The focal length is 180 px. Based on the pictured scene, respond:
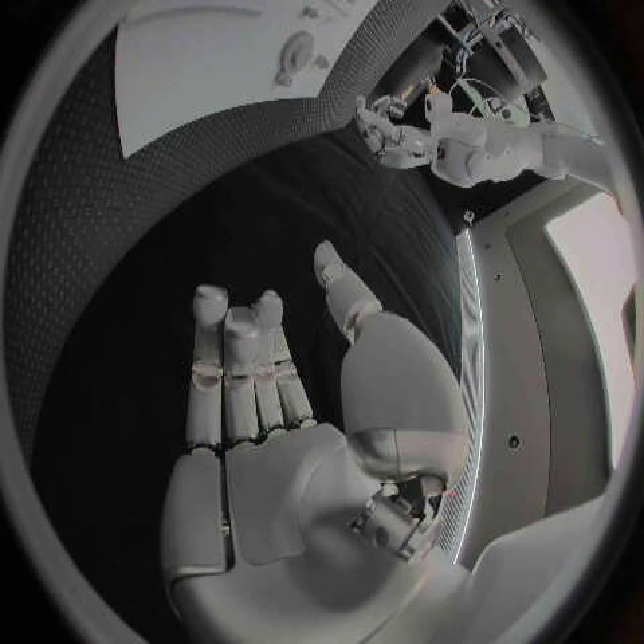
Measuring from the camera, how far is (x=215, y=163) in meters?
0.229

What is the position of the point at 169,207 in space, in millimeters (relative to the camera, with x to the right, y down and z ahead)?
(-222, -138, 200)

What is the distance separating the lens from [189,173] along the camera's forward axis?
7.71 inches

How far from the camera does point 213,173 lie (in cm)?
24.6

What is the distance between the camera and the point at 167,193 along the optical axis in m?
0.179

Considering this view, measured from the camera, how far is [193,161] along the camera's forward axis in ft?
0.611

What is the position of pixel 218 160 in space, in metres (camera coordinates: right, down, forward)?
(-0.164, -0.215, 0.230)

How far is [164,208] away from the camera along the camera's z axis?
0.624ft

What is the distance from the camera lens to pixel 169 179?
0.167 metres

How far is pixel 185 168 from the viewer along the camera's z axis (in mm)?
181

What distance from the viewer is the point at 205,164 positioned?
212mm
